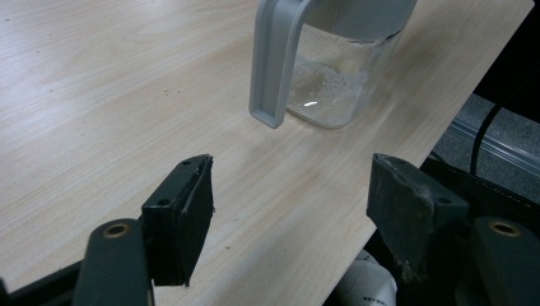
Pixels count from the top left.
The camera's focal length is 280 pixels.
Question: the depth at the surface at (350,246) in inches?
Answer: 5.7 in

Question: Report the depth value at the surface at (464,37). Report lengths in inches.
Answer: 11.6 in

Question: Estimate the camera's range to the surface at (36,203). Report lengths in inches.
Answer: 5.8 in

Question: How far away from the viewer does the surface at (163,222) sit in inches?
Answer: 2.6 in

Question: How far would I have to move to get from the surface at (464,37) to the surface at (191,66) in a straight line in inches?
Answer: 11.2 in

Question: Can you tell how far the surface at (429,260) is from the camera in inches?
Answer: 2.7 in

